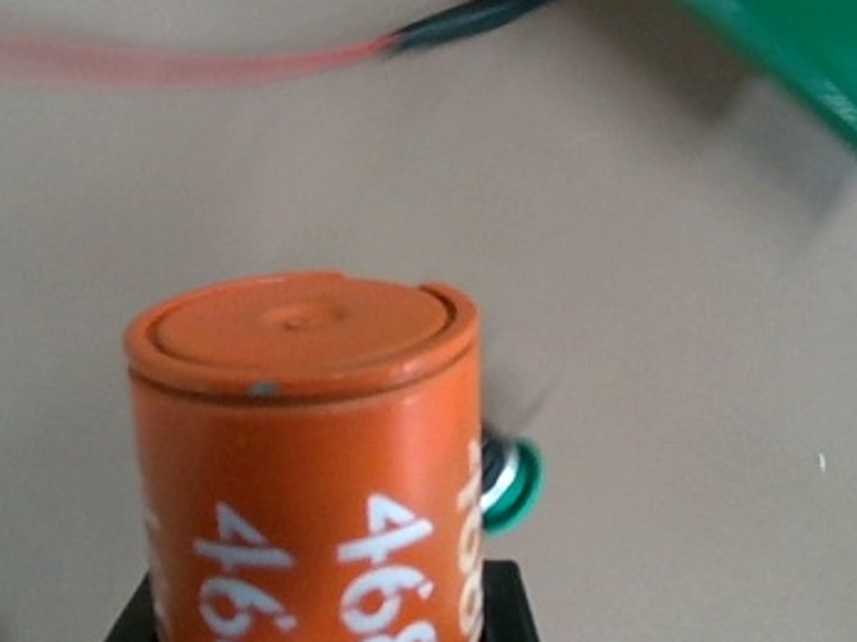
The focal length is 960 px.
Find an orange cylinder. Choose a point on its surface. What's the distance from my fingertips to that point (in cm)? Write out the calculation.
Where the fingertips would meet: at (335, 612), depth ~ 16.4 cm
Orange cylinder: at (307, 401), depth ~ 10.5 cm
Forward = object depth - fingertip depth = 10.5 - 16.4 = -5.9 cm
Right of the fingertips ~ 0.1 cm
Down from the fingertips ~ -4.6 cm
Distance = sqrt(forward**2 + right**2 + down**2) = sqrt((-5.9)**2 + 0.1**2 + (-4.6)**2) = 7.5 cm
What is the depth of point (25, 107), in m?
0.28
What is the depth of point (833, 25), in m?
0.28
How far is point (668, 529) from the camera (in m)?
0.41
